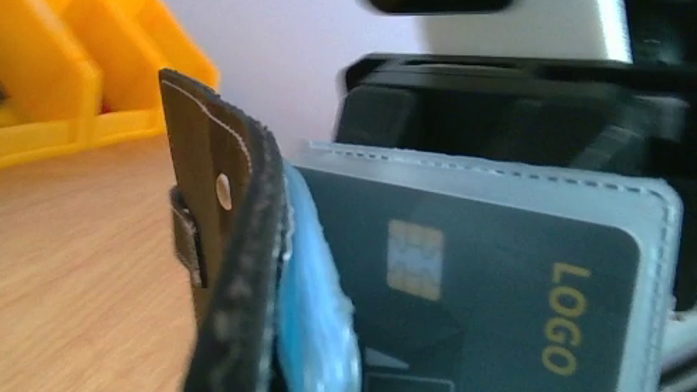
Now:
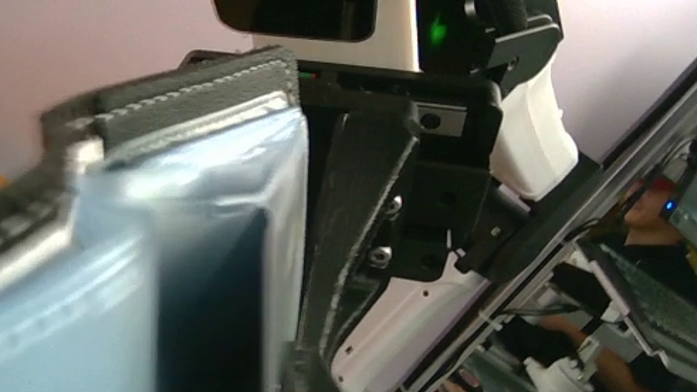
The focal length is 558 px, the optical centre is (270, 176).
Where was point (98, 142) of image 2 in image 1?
moved
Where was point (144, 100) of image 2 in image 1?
moved
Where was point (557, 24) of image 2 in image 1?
out of view
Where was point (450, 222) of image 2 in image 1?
moved
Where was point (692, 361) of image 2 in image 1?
out of view
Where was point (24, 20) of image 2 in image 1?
out of view
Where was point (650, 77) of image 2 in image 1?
out of view
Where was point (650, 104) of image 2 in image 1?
out of view
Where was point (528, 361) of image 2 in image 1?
out of view
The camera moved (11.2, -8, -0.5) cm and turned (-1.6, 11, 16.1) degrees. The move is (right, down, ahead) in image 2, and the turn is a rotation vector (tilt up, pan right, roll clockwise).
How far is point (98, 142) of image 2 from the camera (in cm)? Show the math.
In image 1: it moved, so can't triangulate
Estimated depth ≈ 7.0 cm
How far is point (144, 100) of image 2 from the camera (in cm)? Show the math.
In image 1: it moved, so can't triangulate
Estimated depth ≈ 7.7 cm
